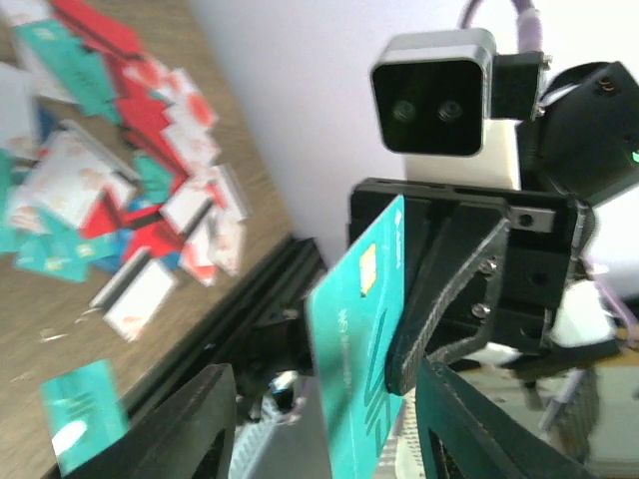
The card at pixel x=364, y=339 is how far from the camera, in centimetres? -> approximately 10.0 cm
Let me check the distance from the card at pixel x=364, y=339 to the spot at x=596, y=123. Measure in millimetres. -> approximately 178 mm
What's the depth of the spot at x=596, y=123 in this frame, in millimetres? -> approximately 193 mm
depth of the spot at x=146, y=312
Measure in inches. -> approximately 15.3 in
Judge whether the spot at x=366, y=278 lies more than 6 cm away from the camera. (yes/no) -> yes
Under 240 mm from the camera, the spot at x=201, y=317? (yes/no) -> no
